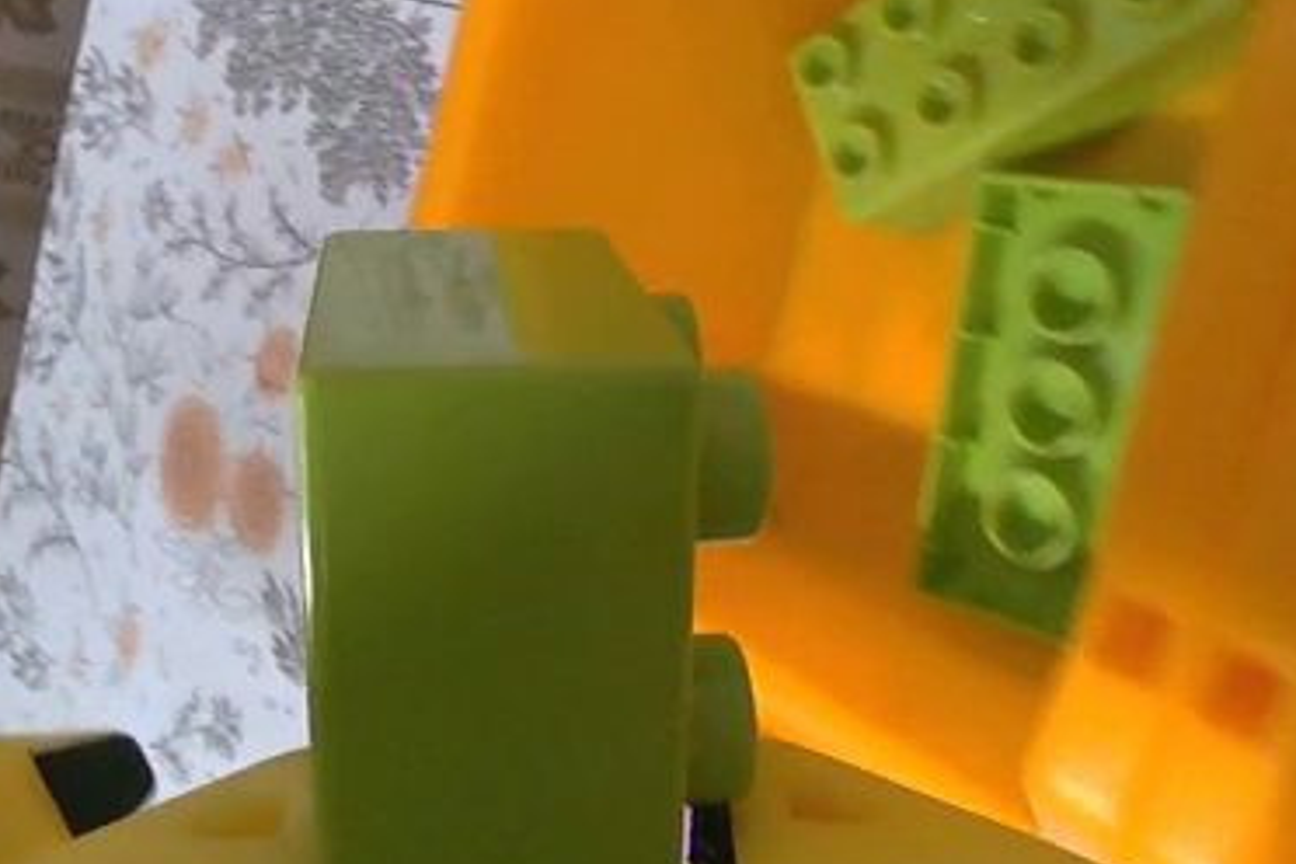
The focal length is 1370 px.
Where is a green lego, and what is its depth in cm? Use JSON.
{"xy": [1074, 259], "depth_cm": 18.8}
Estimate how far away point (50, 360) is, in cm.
49.6
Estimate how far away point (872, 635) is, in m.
0.199
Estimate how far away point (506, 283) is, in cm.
7.9
